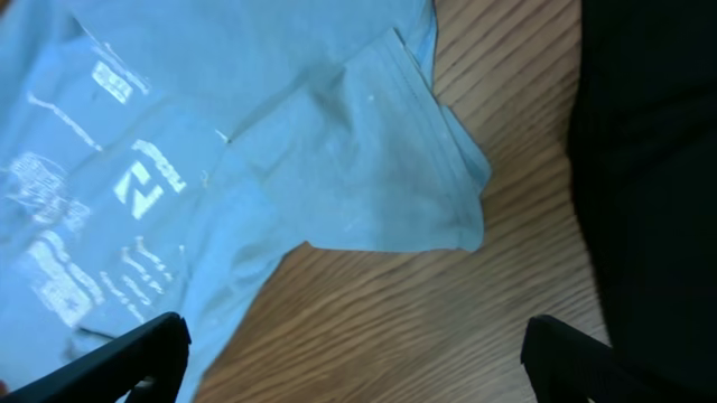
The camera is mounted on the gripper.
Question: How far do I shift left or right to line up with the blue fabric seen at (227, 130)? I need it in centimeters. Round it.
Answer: left by 10 cm

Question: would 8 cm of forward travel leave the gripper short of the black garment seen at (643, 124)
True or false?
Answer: true

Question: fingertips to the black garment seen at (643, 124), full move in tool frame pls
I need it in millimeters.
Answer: right by 159 mm; up by 26 mm; forward by 128 mm

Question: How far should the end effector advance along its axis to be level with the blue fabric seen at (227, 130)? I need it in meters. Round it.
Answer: roughly 0.21 m

